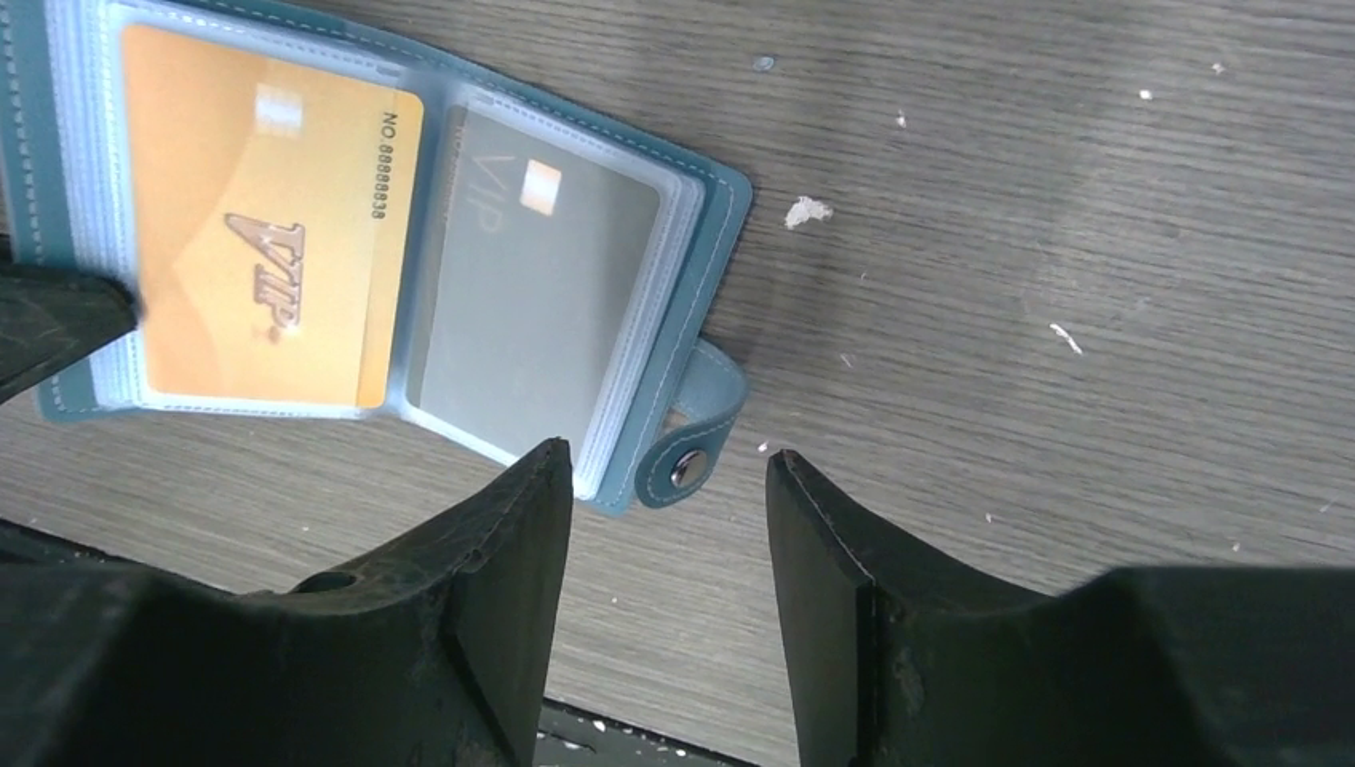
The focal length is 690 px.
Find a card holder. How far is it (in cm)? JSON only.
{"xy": [464, 256], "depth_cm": 17.1}
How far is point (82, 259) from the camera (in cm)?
14.6
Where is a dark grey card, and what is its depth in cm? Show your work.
Location: (529, 286)
Endpoints: (425, 261), (623, 322)
Apparent size = √((623 − 425)² + (322 − 261)²) = 207 px
Actual size ≈ 5.3 cm
Distance = focal length × actual size ÷ apparent size = 690 × 5.3 ÷ 207 = 17.7 cm
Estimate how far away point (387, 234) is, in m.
0.165
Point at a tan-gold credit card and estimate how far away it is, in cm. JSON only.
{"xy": [275, 143], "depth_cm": 14.6}
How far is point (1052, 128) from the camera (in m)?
0.138
